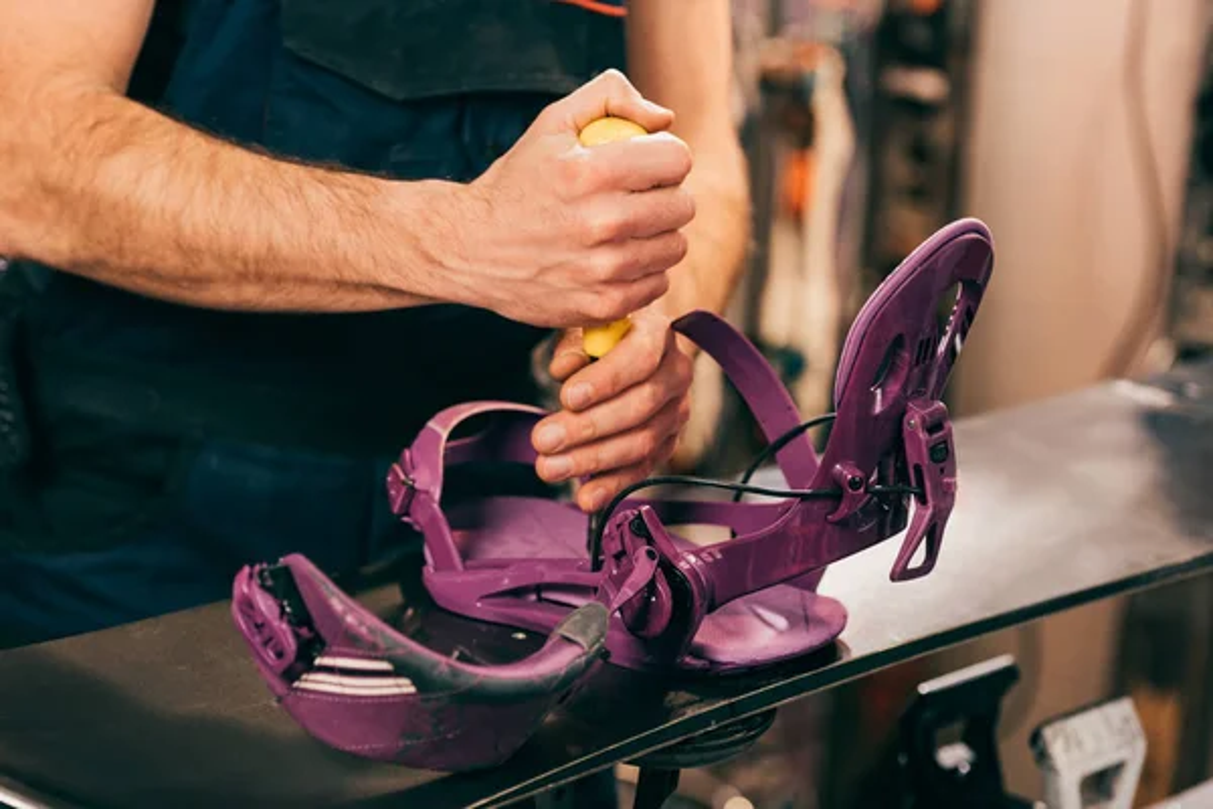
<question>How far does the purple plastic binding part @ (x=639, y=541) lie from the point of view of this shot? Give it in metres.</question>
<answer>0.955 m</answer>
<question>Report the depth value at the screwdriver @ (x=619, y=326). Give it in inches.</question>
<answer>42.2 in</answer>
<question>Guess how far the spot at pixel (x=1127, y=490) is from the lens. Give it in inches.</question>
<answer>51.2 in</answer>
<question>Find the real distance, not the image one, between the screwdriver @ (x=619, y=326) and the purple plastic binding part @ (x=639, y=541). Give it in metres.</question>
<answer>0.152 m</answer>
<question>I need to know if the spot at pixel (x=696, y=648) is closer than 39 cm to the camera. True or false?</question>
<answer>false</answer>
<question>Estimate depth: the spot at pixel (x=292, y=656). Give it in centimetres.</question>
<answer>91.2 cm</answer>
